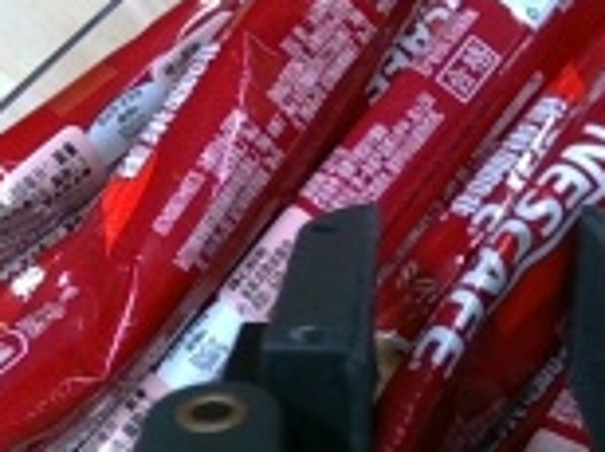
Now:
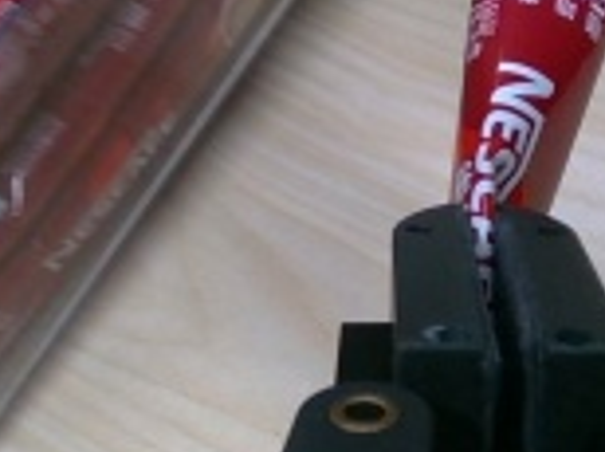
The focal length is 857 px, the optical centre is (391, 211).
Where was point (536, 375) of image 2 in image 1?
on the gripper
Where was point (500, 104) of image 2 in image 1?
moved
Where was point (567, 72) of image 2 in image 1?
moved
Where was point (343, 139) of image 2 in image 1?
out of view
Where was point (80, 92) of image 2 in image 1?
out of view
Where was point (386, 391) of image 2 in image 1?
on the gripper
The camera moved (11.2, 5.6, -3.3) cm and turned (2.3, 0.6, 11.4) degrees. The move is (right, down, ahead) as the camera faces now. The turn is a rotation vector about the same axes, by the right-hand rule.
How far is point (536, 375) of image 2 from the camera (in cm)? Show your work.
Same point in image 1: it moves with the camera, so can't triangulate
Depth ≈ 7.3 cm
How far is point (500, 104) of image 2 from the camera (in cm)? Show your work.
Same point in image 1: it moved, so can't triangulate
Depth ≈ 10.4 cm
